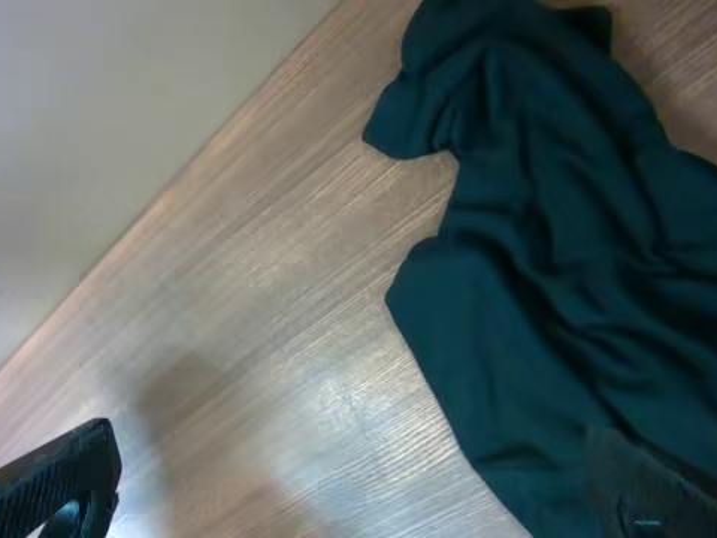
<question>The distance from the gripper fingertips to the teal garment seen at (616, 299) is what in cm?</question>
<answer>23.7</answer>
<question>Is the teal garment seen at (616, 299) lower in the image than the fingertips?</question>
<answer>no</answer>
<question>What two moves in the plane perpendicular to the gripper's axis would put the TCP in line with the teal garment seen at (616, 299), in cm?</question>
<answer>right: 14.7, down: 6.2</answer>
